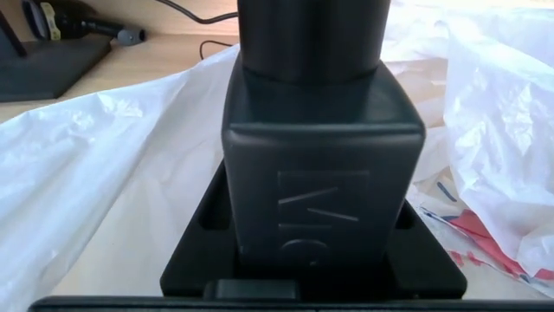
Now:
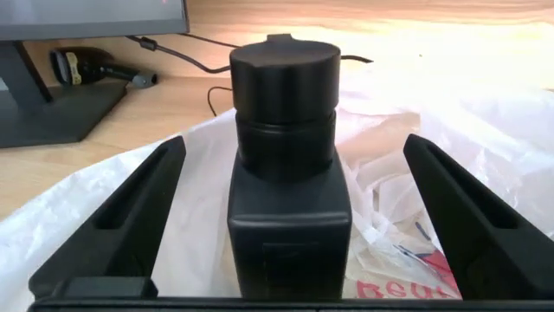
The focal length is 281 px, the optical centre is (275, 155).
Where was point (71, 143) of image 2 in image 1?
[46, 100]
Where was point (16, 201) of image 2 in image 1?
out of view
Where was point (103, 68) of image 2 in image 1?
[84, 22]
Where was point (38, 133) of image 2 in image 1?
[8, 87]
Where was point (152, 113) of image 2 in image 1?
[139, 69]
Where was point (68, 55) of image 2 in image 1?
[43, 5]
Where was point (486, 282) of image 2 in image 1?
on the gripper
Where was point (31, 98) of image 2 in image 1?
[1, 51]
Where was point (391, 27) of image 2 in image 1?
out of view
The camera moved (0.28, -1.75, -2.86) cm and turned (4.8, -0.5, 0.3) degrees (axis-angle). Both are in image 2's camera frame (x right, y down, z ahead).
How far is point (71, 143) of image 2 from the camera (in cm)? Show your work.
Match in image 1: (46, 100)
Lens distortion: small
Without the rotation = (46, 100) rotated by (-4.8, 0.5, -0.3) degrees = (53, 126)
Parallax in x = 53 - 71 = -18 px
Pixels from centre = 53 - 275 = -222 px
Depth = (focal length * move right - pixels from centre * move ahead) / parallax = (281 * 0.28 - (-222) * (-2.86)) / (-18) = (78.68 - 634.92) / (-18) = -556.24 / (-18) = 30.9 cm
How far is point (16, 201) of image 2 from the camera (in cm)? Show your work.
Match in image 1: out of view, so can't triangulate
Estimated depth ~ 23.7 cm
